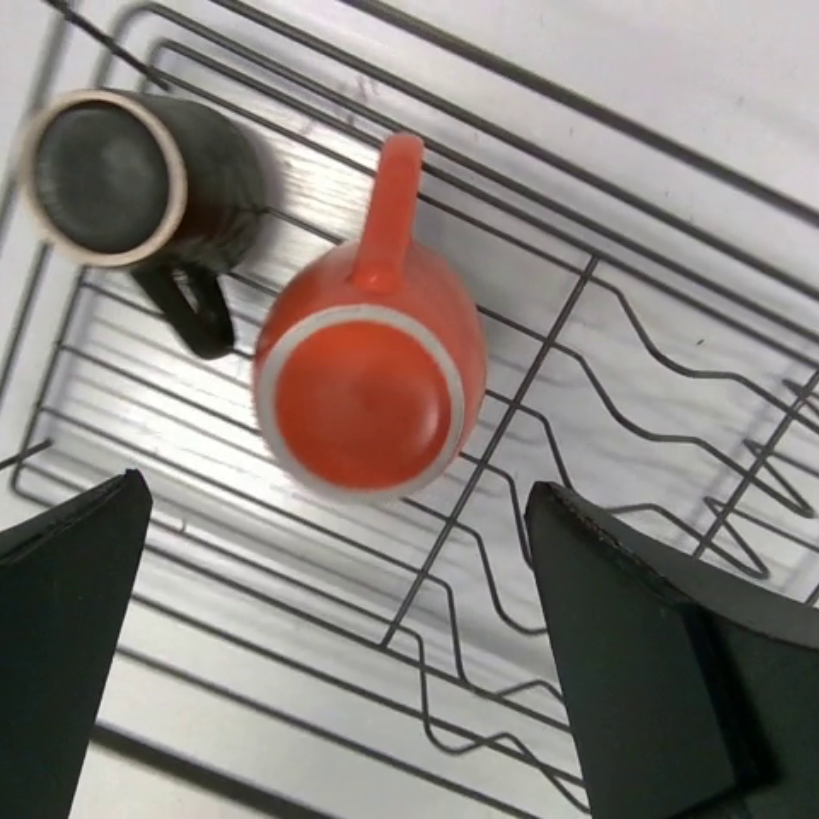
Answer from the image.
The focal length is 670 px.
(1) which way to nudge the arm for the dark brown cup @ [144, 183], left or right
Return JSON.
Solution: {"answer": "left"}
(2) Find: distance between gripper tips and the dish rack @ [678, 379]. I need it in centimetres. Roughly is fine. Return JSON.
Solution: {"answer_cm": 22}
(3) how far the orange cup @ [371, 350] from gripper fingers
I need it in centimetres. Roughly is fine. Return JSON.
Solution: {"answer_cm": 5}
(4) How far to go forward till I'm level with the dark brown cup @ [144, 183], in centimetres? Roughly is fine. Return JSON.
Solution: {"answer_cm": 9}
